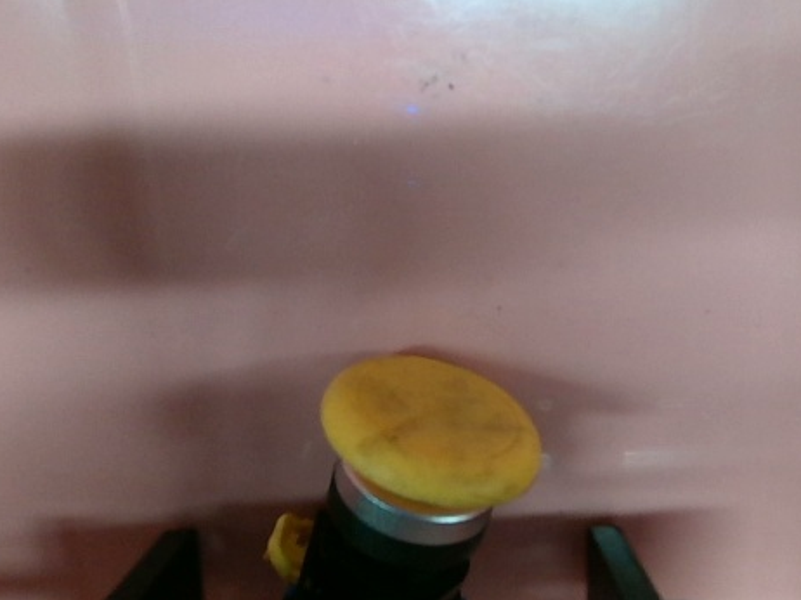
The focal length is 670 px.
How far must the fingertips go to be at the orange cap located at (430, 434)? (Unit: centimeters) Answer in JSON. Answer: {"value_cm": 5.9}
